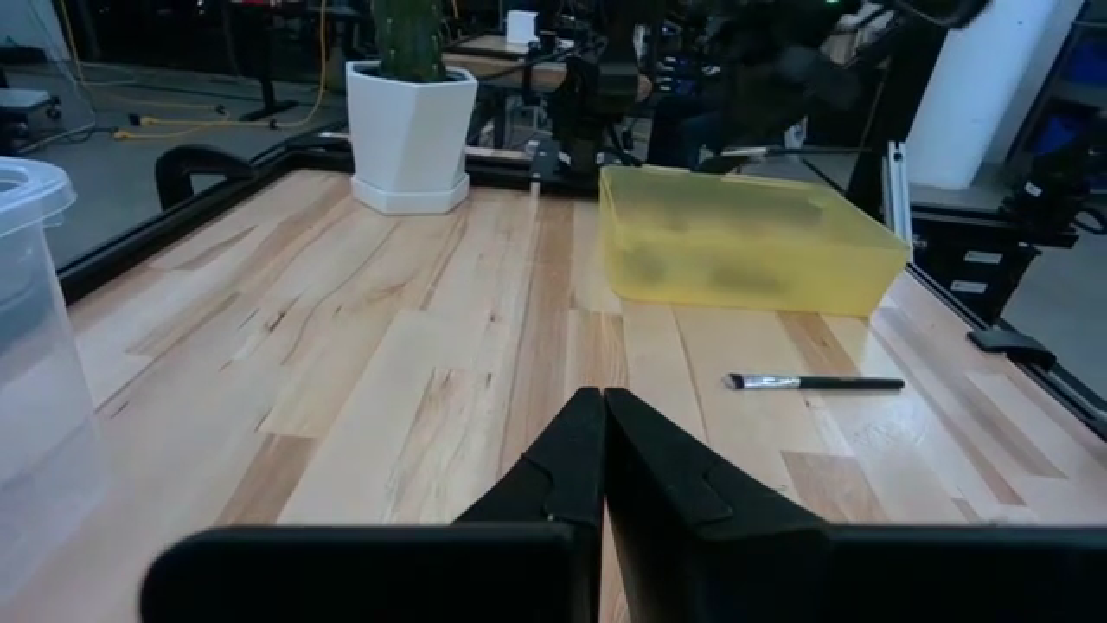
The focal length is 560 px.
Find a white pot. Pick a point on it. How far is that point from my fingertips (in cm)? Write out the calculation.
Where the fingertips would meet: pixel (609, 415), depth ≈ 11.0 cm
White pot: pixel (409, 118), depth ≈ 55.1 cm
Forward = object depth - fingertip depth = 55.1 - 11.0 = 44.1 cm
Right of the fingertips ≈ -15.6 cm
Down from the fingertips ≈ -21.5 cm
Distance = √(forward² + right² + down²) = √(44.1² + (-15.6)² + (-21.5)²) = 51.5 cm
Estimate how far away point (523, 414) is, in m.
0.344
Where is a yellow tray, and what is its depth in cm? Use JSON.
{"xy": [735, 241], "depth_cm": 45.3}
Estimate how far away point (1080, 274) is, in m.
2.893
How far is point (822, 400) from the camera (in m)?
0.385
